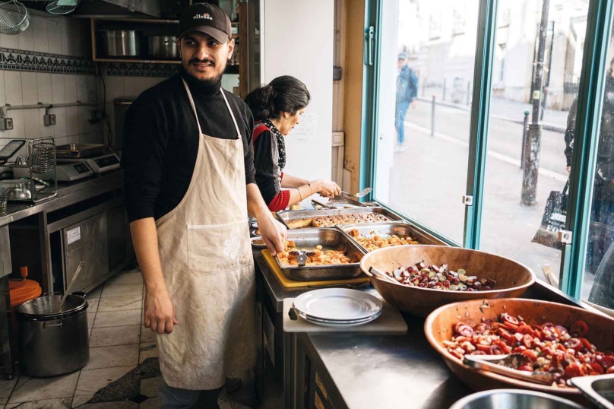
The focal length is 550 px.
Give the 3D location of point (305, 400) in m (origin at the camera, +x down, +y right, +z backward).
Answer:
(0.67, 0.00, -1.87)

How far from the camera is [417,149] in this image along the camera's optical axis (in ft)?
12.4

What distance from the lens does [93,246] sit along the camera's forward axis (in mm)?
4574

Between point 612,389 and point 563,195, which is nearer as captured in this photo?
point 612,389

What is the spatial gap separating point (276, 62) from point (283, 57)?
0.05 meters

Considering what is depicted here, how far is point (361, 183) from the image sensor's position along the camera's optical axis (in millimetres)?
4219

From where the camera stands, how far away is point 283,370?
2207 millimetres

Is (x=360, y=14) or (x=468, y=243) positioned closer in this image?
(x=468, y=243)

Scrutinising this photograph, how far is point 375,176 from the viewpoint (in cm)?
409

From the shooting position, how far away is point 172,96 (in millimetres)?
2029

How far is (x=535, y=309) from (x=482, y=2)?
5.19 ft

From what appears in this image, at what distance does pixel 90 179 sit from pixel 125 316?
1205 millimetres

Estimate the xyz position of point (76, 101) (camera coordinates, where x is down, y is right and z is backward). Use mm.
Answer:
(-1052, -2357, -5590)

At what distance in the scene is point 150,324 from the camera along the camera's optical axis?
194cm

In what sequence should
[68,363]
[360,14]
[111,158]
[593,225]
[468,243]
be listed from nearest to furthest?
1. [593,225]
2. [468,243]
3. [68,363]
4. [360,14]
5. [111,158]

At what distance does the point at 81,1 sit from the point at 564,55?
4041 millimetres

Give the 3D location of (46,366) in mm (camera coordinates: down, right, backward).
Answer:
(976, -1565, -3289)

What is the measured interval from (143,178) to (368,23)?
2564mm

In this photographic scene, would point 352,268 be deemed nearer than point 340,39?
Yes

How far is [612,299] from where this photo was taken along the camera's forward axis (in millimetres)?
1902

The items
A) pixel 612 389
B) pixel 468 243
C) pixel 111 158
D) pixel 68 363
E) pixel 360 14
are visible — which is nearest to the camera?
pixel 612 389

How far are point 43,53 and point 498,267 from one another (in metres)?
4.63

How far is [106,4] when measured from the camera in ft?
15.4
